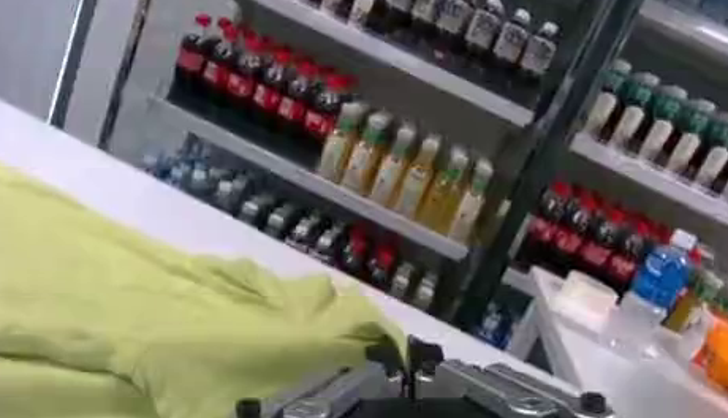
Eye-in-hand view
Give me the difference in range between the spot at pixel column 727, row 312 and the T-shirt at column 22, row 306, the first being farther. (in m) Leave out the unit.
0.90

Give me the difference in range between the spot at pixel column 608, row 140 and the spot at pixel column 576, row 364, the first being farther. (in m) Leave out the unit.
0.61

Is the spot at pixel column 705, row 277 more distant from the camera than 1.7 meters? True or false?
False.

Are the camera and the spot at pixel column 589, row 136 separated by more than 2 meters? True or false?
False.

